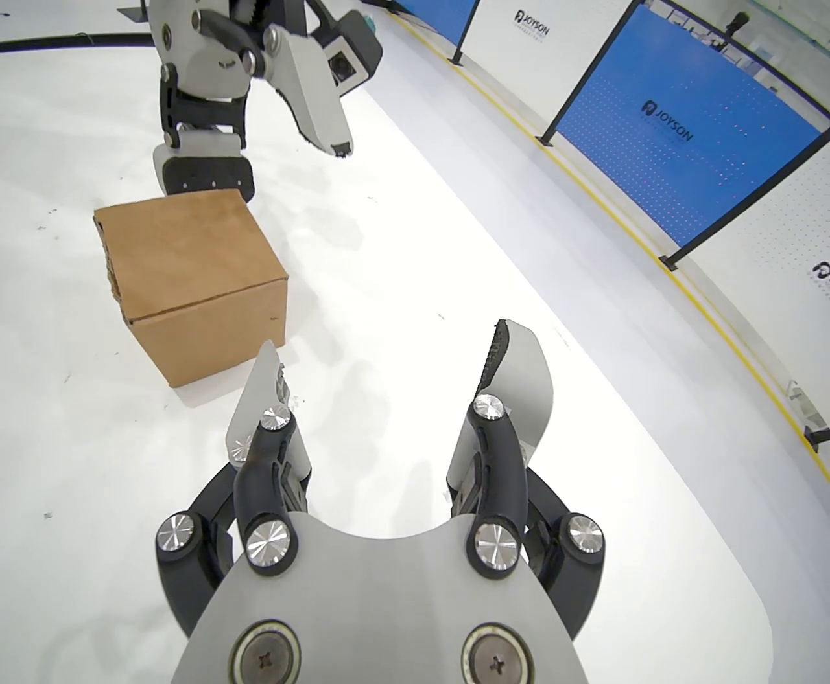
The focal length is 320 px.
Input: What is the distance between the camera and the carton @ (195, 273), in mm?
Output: 163 millimetres, roughly.
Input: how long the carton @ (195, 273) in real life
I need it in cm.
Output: 10.9 centimetres end to end.
